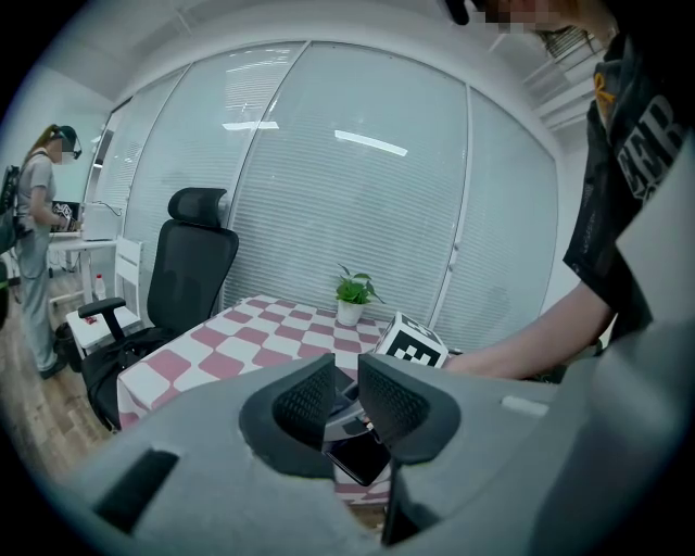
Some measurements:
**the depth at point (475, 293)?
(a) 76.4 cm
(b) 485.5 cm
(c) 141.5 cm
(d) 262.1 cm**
a

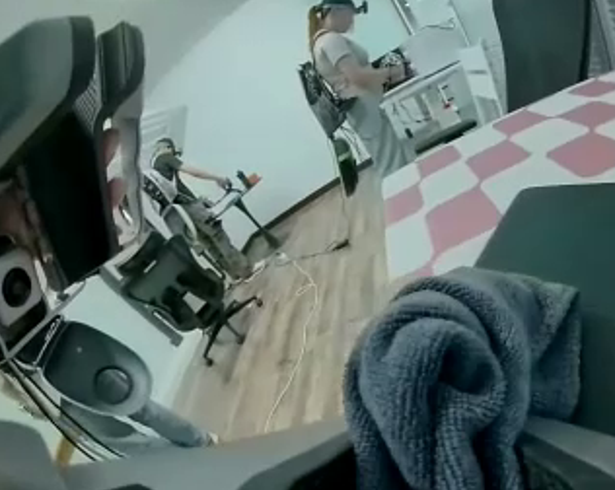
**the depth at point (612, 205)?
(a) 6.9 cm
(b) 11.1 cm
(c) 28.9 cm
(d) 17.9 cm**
b

